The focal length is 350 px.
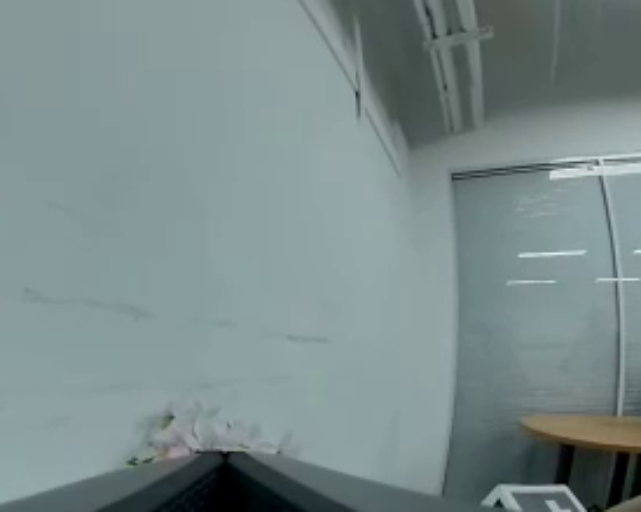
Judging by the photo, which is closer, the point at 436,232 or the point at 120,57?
the point at 120,57

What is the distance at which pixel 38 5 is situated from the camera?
0.967 feet

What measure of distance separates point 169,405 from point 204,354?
0.106 meters

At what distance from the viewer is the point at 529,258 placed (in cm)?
228.3

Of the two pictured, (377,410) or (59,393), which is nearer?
(59,393)

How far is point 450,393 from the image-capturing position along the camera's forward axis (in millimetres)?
2199

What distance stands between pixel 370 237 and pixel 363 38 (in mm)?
1216

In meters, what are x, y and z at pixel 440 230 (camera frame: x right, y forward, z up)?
(0.825, 2.488, 0.179)

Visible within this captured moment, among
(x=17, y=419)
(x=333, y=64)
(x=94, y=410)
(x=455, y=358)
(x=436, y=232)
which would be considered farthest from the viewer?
(x=436, y=232)

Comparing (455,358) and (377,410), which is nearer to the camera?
(377,410)

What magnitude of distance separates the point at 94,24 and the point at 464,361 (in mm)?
2457

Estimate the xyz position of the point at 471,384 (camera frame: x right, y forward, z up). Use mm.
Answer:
(994, 2212, -793)

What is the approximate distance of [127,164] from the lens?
0.421 metres

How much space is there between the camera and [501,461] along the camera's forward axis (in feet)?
6.650

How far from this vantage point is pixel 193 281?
1.712 feet

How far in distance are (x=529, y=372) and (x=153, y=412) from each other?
2.352 meters

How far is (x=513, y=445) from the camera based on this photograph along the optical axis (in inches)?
80.02

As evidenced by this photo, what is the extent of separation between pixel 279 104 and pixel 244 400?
69.0 cm

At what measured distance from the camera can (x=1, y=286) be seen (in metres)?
0.254

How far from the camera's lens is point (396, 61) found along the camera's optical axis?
2.752m

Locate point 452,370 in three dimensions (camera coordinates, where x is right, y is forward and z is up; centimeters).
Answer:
(86.8, 224.0, -71.0)

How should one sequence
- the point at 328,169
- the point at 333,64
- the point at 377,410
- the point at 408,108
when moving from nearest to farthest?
1. the point at 328,169
2. the point at 333,64
3. the point at 377,410
4. the point at 408,108

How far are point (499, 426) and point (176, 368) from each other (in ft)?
7.527
